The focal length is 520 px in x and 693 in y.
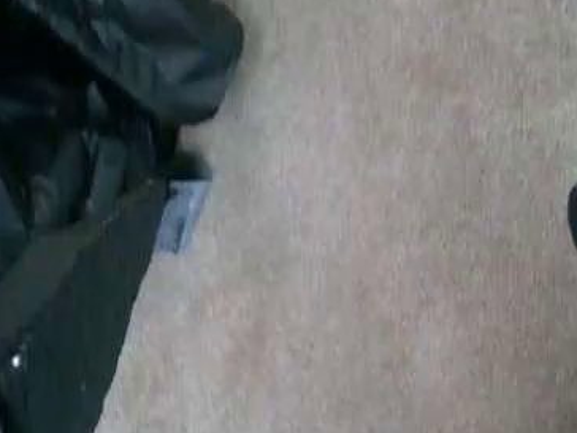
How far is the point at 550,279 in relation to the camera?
0.351 metres

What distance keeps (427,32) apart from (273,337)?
0.709 ft

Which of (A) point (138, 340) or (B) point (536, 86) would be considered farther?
(A) point (138, 340)

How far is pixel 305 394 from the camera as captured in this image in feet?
1.341

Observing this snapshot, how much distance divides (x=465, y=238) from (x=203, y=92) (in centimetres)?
21.1

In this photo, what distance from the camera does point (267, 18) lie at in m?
0.428

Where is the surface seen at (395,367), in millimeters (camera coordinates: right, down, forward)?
(82, 85, 385)

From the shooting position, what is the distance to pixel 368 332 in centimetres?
39.3

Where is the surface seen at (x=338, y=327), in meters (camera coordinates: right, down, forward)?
(0.041, 0.064, 0.401)

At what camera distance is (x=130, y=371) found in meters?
0.464

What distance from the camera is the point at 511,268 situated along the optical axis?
1.180 ft

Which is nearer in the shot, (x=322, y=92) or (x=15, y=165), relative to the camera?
(x=15, y=165)

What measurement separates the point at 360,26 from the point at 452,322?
185 millimetres

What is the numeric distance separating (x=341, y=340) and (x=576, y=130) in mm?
206

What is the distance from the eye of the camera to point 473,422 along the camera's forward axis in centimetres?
36.6

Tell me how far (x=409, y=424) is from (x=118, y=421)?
0.258 m

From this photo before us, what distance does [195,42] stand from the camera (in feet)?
1.224

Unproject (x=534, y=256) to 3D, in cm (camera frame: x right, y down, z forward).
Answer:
(17.7, 2.1, 35.5)

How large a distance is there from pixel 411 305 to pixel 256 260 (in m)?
0.128

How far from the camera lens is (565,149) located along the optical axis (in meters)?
0.350

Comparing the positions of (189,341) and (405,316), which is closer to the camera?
(405,316)
